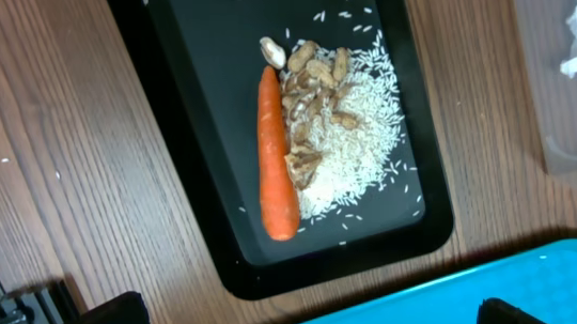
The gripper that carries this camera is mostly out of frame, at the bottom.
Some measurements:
horizontal and vertical end effector correction for the black tray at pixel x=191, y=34 (cm; positive means right and up): (-9.4, 6.2)
gripper advance to level with the carrot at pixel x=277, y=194 (cm): 16.8
the carrot lateral offset from the fingertips (cm; positive means right): -2.8
